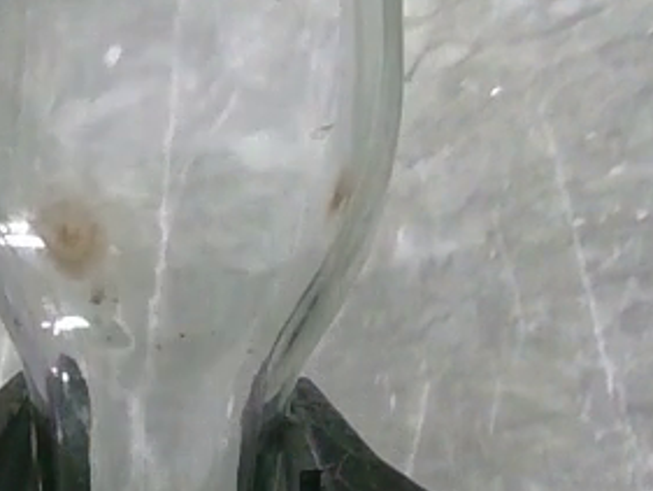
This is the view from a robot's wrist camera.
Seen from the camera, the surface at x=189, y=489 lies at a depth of 11.4 cm.
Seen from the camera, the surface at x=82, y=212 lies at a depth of 11.0 cm.
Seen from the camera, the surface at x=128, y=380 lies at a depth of 11.2 cm.
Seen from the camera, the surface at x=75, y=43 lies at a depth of 11.1 cm.
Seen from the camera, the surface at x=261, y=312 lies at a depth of 11.4 cm.
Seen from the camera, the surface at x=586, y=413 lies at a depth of 31.4 cm.
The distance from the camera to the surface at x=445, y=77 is 32.5 cm.
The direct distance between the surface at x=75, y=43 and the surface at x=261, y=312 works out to 3.7 cm.
